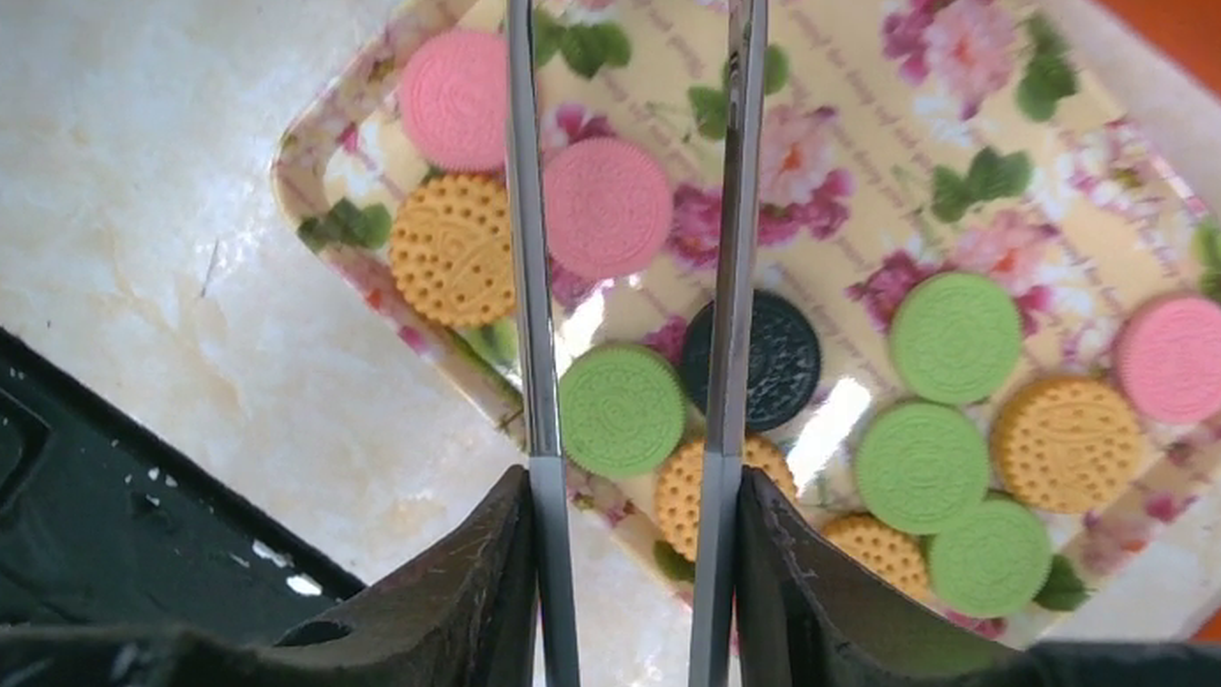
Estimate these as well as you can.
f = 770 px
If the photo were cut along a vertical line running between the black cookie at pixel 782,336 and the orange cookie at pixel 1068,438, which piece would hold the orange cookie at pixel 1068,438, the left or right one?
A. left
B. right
B
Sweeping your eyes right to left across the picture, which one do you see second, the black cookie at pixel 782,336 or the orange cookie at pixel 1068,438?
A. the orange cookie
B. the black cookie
B
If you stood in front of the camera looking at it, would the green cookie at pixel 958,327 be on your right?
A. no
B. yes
A
